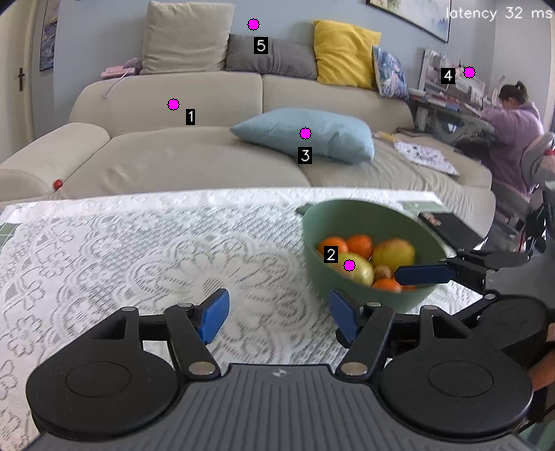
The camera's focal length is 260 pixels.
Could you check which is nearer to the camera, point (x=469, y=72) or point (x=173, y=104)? Point (x=173, y=104)
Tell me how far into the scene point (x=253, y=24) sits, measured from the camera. Approximately 41.6 inches
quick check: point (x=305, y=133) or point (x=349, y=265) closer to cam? Point (x=349, y=265)
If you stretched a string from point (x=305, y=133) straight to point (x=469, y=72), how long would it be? Approximately 71.5 inches
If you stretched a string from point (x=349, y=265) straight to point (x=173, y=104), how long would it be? Approximately 44.1 inches
